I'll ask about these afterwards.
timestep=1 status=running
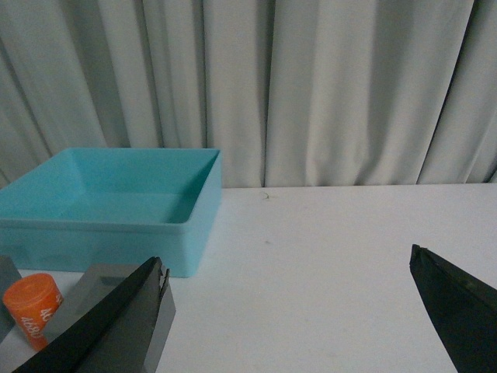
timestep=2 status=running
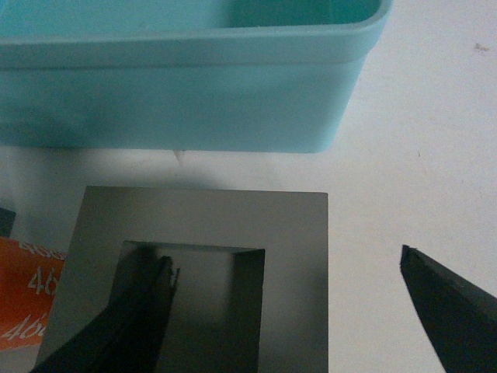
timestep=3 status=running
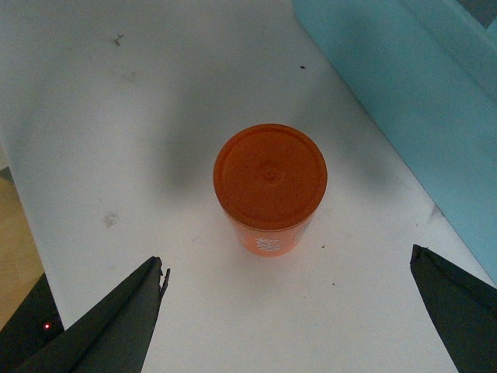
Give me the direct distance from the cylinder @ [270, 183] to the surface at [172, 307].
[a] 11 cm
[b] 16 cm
a

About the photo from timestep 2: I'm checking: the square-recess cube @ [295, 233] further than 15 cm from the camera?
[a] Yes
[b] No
b

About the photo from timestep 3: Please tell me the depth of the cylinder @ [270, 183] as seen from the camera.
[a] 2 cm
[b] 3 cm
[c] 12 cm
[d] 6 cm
c

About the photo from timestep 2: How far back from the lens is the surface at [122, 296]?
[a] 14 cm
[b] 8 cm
b

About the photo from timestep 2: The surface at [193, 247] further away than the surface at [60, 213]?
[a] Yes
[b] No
b

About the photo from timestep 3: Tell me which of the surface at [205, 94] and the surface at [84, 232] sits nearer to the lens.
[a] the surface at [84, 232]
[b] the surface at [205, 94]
a

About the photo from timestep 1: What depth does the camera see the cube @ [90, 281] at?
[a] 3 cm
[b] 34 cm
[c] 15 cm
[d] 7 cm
b

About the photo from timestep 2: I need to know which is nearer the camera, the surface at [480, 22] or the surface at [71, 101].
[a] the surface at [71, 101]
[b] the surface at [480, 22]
a

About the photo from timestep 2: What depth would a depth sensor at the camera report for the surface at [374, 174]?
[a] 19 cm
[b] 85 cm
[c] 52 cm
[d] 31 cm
a

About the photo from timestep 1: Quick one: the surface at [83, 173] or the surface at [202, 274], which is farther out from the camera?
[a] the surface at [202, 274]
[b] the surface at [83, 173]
b

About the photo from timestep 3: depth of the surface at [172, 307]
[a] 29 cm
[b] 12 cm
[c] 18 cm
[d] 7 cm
c

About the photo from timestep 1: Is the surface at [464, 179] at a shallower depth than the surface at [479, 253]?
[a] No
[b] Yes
a

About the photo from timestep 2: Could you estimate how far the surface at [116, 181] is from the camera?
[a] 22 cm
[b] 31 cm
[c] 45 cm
a

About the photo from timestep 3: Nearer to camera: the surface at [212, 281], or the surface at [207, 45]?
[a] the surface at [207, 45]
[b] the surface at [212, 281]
b

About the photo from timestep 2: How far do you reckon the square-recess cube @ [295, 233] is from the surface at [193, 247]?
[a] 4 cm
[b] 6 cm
a

